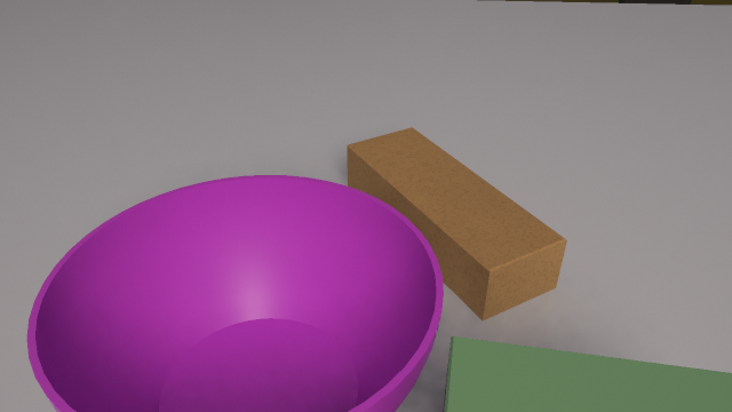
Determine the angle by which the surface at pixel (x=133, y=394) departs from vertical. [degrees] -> 36
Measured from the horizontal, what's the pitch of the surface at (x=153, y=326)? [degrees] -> 54
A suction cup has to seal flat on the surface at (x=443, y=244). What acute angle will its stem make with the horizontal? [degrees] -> 0
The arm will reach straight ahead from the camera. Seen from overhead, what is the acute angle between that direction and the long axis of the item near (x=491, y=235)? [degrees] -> 30
